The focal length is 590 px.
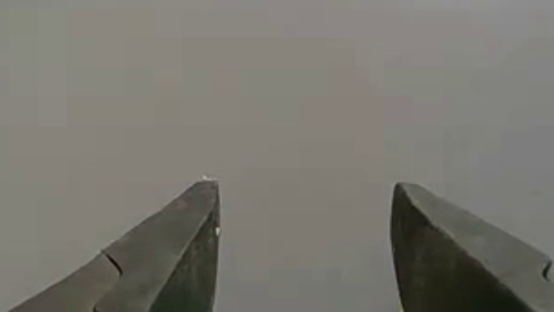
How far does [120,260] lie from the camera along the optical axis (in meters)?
0.073

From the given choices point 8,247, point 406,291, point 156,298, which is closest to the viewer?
point 156,298

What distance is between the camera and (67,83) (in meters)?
0.190

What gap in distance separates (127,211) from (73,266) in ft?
0.073

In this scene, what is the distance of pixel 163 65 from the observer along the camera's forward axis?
19.9 cm

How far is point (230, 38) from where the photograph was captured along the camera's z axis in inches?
8.15

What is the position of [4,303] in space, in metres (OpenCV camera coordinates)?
(-0.078, 0.042, 0.166)

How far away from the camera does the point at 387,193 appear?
20.0 cm

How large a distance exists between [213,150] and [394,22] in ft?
0.287

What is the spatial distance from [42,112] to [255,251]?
82mm

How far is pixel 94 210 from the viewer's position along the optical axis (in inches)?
7.06

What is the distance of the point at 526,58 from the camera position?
9.03 inches

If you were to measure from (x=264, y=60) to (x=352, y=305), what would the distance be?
87 millimetres

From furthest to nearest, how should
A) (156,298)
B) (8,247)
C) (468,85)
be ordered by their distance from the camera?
(468,85)
(8,247)
(156,298)

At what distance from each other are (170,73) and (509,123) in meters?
0.125

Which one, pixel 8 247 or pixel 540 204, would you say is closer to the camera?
pixel 8 247

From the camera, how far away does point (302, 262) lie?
0.187 m

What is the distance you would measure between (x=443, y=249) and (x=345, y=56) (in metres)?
0.140

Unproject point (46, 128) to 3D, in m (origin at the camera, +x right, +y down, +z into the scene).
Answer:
(-0.074, -0.009, 0.184)

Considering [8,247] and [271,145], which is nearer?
[8,247]

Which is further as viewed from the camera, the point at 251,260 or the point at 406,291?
the point at 251,260

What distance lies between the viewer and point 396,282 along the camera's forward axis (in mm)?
96

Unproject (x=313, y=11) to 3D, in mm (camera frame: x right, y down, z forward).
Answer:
(13, -55, 218)
